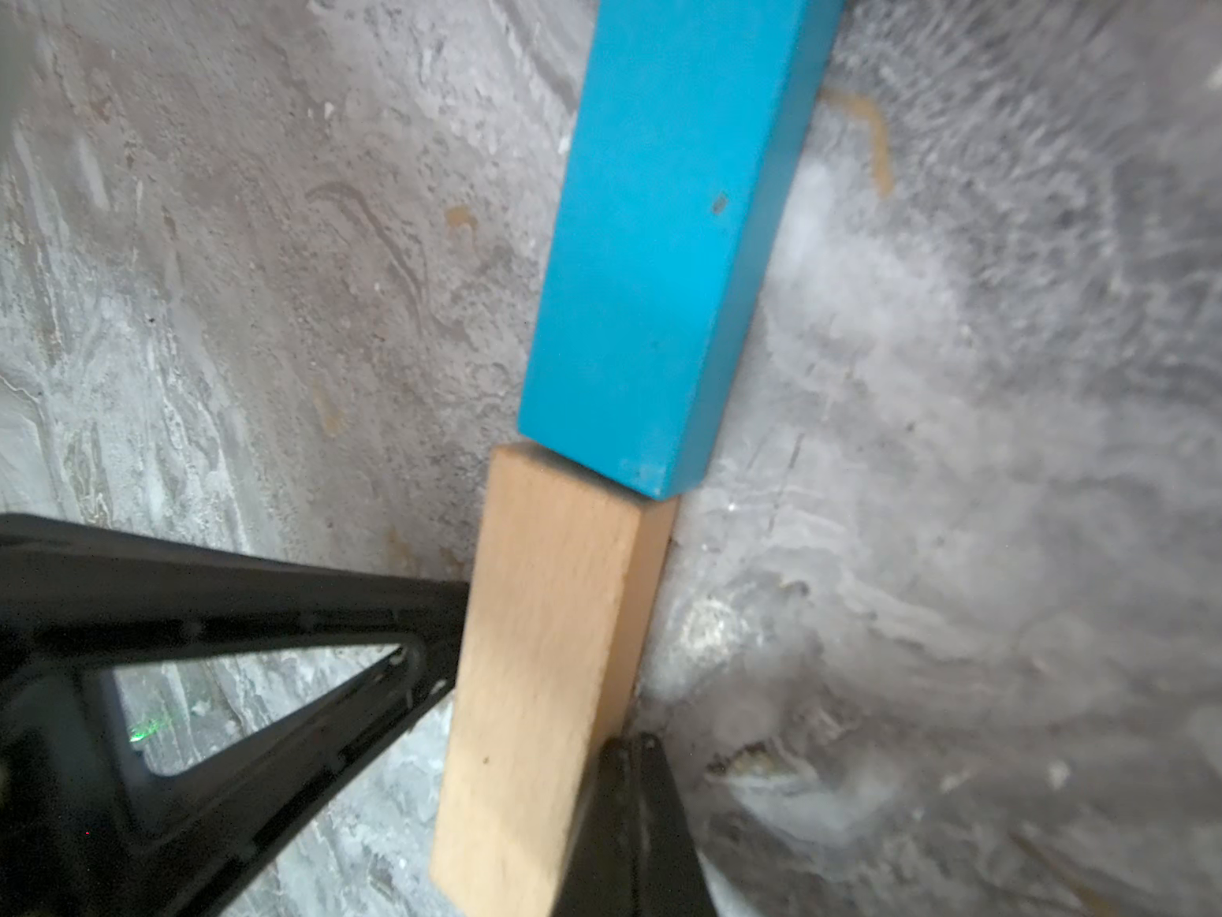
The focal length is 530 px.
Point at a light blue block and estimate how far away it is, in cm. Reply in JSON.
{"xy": [705, 73], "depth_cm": 6.4}
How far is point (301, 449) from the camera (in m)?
0.14
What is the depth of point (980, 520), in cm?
6.8
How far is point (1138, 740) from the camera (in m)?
0.06
